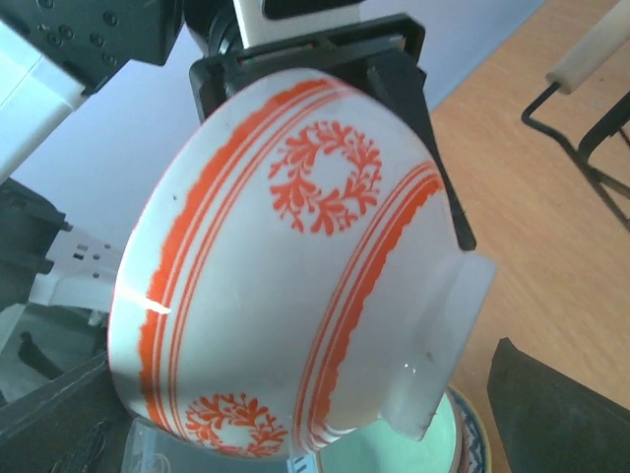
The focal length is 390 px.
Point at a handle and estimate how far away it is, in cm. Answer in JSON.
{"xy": [608, 34], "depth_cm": 20.0}
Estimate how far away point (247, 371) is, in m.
0.073
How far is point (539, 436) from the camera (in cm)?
7.8
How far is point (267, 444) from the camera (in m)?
0.082
